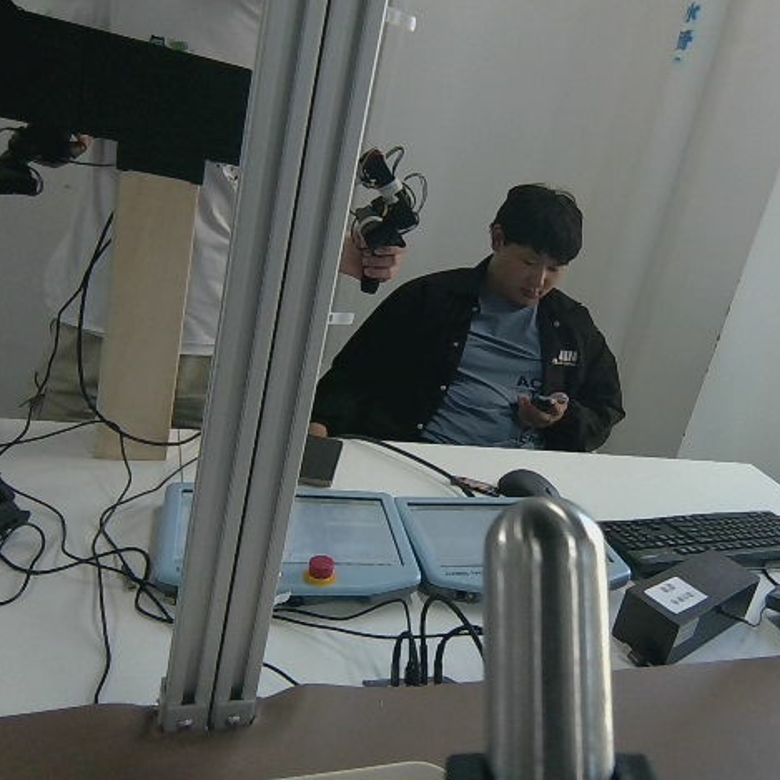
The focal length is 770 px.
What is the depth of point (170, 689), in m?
0.541
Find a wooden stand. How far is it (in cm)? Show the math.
Pixel: (155, 205)
Edge pixels: (130, 432), (159, 176)
Size in the image = √((159 - 130)² + (432 - 176)²) = 258 px
Actual size ≈ 35.4 cm
Distance from the camera = focal length × actual size / size in the image = 770 × 35.4 / 258 = 105.7 cm
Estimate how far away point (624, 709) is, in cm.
69.8
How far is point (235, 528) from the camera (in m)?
0.508
